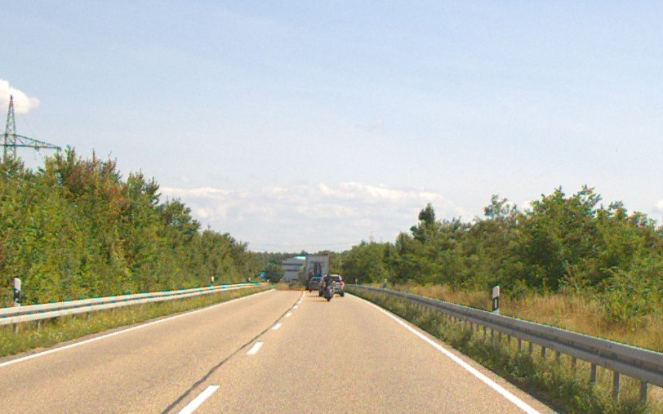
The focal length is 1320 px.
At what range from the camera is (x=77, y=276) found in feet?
161

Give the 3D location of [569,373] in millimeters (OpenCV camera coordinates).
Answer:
(3148, 2099, 17276)

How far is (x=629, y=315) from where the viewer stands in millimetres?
33916

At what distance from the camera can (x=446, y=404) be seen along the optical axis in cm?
1536

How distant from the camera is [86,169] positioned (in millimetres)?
58660

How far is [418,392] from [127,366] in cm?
642

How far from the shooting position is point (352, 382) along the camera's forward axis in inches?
718

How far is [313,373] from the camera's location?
1985 centimetres

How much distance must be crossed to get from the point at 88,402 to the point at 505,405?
489cm

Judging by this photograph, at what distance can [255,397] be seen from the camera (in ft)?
53.0

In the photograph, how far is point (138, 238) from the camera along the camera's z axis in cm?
6227

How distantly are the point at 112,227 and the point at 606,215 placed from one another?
21.5 m

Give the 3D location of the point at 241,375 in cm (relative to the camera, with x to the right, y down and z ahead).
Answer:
(-134, 240, 1972)

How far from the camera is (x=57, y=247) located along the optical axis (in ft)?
154

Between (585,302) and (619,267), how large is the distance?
63.1 inches

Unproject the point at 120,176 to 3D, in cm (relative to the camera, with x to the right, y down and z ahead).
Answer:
(-1132, -154, 7129)

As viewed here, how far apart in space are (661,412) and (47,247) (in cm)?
3355

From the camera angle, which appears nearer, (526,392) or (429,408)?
(429,408)

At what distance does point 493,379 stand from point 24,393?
656 cm
